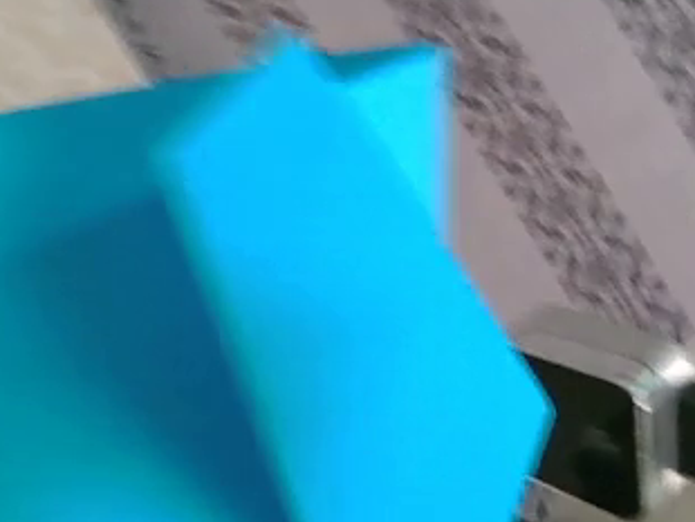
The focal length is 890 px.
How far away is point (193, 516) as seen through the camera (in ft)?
0.392

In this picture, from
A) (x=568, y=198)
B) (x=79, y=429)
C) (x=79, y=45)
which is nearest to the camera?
(x=79, y=429)

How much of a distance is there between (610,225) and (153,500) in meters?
0.613

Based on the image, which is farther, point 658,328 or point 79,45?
point 658,328

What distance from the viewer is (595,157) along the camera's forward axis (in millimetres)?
675

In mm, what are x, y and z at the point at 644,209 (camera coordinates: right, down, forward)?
(219, -38, 673)

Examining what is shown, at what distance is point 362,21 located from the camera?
0.703m

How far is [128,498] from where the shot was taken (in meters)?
0.114

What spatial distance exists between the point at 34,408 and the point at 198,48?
0.677m

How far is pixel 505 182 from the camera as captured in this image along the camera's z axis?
2.296ft

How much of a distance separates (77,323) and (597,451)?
12.5 cm

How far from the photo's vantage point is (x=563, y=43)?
0.662m

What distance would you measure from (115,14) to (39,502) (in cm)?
67.6

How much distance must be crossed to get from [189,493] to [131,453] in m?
0.011

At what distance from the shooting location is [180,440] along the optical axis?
11.7 cm

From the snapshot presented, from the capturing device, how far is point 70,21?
2.094 ft

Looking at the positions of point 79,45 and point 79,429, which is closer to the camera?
point 79,429

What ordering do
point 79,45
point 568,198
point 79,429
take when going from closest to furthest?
point 79,429, point 79,45, point 568,198

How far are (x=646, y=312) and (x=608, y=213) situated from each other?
0.081 m

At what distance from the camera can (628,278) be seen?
68.8 centimetres

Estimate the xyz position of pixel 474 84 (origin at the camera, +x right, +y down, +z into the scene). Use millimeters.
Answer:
(96, -135, 689)

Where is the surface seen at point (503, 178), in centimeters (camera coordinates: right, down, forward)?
(12.0, -6.4, 69.9)
